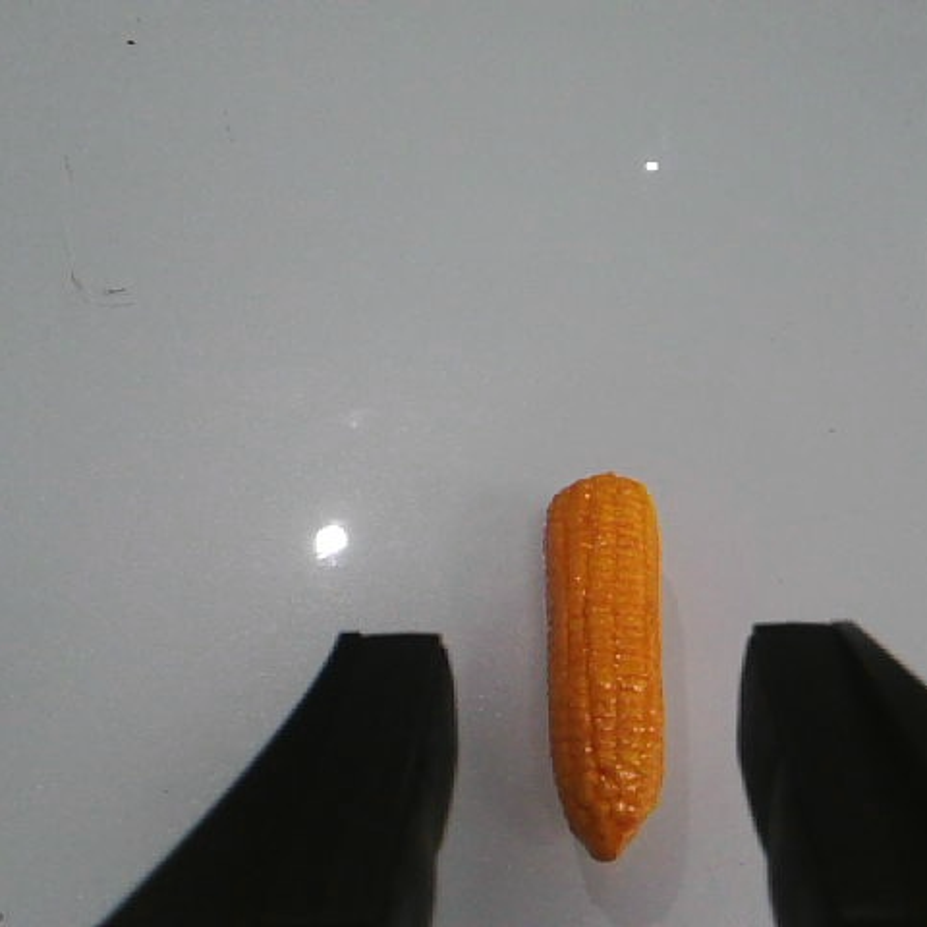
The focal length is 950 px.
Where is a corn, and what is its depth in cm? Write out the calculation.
Location: (605, 561)
Opposite edges: (600, 476), (609, 860)
Span in pixels = √((609 − 600)² + (860 − 476)²) = 384 px
Real span ≈ 13.4 cm
Distance from the camera = focal length × real span ÷ span in pixels = 950 × 13.4 ÷ 384 = 33.2 cm
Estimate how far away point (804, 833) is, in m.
0.086
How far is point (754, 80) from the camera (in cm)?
59.8
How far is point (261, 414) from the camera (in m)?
0.426
